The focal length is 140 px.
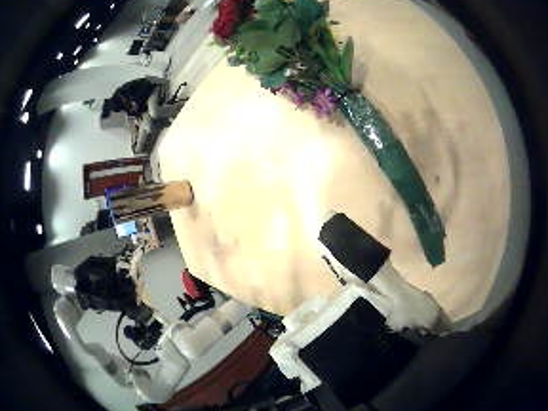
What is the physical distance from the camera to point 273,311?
0.368 m

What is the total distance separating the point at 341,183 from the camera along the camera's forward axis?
0.206 m

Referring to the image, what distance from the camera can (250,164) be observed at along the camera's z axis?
294 millimetres

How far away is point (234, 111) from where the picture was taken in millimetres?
285

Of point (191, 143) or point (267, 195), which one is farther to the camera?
point (191, 143)

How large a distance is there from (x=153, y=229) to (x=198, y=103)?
54.54 inches

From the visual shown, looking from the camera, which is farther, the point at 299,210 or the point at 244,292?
the point at 244,292

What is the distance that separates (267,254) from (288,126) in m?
0.267

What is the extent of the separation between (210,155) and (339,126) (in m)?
0.328

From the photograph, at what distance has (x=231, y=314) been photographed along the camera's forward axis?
0.475 m

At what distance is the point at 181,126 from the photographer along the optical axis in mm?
443

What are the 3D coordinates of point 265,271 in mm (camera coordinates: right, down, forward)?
(-20, 163, 344)

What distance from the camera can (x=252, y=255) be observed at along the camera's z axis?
0.359 m

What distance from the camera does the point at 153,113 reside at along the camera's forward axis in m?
1.264

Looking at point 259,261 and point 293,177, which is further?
point 259,261

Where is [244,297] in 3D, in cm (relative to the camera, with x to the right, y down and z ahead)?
(-9.7, 31.5, 44.1)

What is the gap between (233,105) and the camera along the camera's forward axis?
286mm

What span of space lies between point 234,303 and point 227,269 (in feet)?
0.570

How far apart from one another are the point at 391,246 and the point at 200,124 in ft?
1.751

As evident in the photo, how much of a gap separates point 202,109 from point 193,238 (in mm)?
494

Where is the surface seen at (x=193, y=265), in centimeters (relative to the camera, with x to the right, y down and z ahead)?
(-40.5, 30.7, 64.5)
